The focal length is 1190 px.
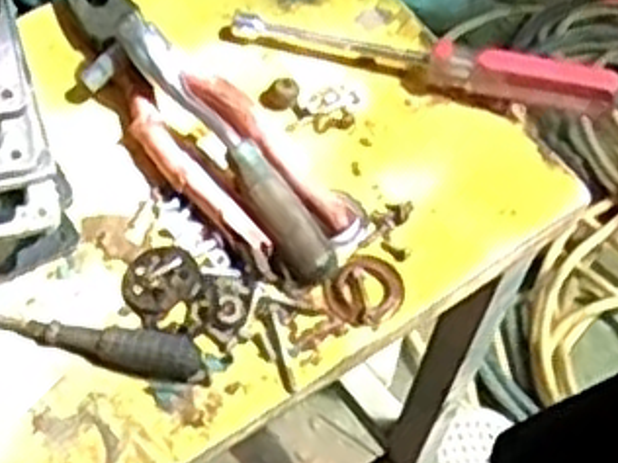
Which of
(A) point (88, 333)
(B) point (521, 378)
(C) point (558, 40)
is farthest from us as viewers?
(C) point (558, 40)

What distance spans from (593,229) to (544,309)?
0.284 feet

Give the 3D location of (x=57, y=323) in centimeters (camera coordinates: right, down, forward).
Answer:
(-10.3, 3.8, 48.1)

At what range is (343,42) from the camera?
22.53 inches

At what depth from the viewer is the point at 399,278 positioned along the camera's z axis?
20.16 inches

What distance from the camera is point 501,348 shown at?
96.8 cm

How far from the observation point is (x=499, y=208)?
53.3cm

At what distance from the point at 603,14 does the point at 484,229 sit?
0.674m

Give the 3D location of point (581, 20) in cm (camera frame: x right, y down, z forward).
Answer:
(25.3, -19.7, 114.6)

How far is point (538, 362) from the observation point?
0.946 meters

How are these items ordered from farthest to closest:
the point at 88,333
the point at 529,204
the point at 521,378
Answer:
the point at 521,378 → the point at 529,204 → the point at 88,333

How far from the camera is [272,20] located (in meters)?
0.585

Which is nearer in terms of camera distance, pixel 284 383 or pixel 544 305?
pixel 284 383

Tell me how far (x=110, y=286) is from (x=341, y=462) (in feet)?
1.491

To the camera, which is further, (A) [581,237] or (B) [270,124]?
(A) [581,237]

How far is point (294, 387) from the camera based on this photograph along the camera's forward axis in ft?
1.592

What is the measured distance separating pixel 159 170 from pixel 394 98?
0.387 feet

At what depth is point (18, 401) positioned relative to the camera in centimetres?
47.1

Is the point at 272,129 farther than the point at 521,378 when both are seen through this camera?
No

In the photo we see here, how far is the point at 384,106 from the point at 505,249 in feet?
0.295

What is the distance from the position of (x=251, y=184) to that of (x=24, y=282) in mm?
105

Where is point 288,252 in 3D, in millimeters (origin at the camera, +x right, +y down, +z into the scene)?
(-9, 9, 502)

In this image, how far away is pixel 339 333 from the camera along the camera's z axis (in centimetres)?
49.7
